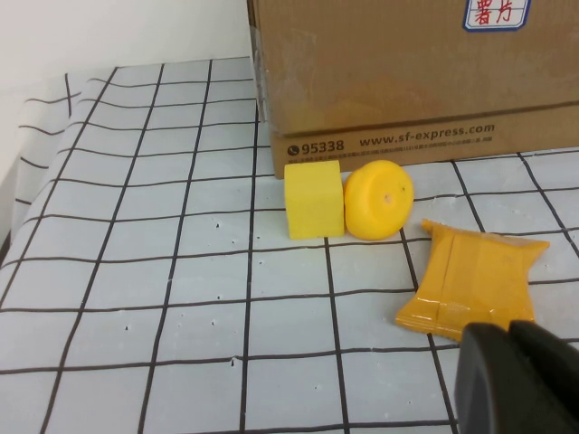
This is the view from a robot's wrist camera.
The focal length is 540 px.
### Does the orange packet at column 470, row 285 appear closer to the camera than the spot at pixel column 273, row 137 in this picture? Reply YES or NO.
YES

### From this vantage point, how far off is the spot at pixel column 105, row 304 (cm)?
32.0

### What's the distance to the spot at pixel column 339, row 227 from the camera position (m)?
0.341

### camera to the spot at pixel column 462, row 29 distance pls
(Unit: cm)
32.7

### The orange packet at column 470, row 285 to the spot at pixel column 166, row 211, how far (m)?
0.207

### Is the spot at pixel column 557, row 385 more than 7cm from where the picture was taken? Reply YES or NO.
YES

